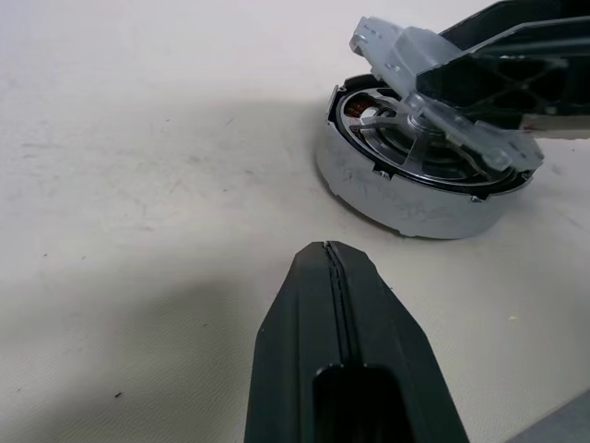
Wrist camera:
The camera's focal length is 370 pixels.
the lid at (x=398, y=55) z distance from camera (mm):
135
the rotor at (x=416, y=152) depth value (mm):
147
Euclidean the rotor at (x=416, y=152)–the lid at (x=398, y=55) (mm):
37
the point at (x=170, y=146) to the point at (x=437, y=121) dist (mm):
121
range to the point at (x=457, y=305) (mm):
139
